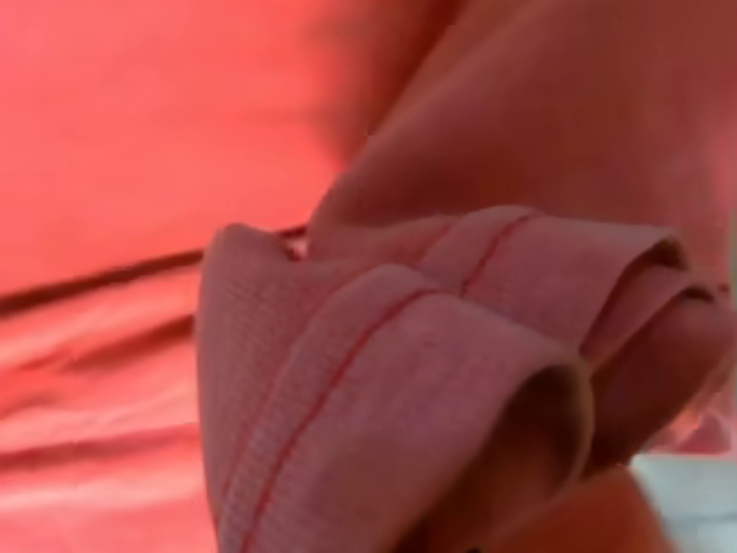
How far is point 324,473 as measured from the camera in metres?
0.073

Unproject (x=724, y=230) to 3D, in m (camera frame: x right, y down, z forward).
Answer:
(0.094, -0.012, 0.197)

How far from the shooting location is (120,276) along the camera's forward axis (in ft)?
0.819

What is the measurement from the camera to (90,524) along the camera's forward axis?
28.1 centimetres

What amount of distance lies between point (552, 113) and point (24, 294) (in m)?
0.193

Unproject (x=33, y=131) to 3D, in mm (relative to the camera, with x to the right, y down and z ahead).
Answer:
(-110, -48, 242)

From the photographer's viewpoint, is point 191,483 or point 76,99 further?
point 191,483

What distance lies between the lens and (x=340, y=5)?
209 millimetres

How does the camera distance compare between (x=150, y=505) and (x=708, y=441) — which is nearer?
(x=708, y=441)

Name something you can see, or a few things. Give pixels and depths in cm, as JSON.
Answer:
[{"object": "T-shirt", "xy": [95, 187], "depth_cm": 24.0}]

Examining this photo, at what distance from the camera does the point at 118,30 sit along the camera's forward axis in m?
0.225

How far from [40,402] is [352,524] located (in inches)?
9.35

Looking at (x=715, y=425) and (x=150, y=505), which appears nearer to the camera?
(x=715, y=425)

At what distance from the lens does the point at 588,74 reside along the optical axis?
172 millimetres

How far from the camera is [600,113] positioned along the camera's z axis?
0.567ft

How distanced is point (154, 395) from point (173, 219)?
0.215 feet

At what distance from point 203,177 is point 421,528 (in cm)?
17.5

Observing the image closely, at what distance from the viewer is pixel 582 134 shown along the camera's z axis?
6.73 inches
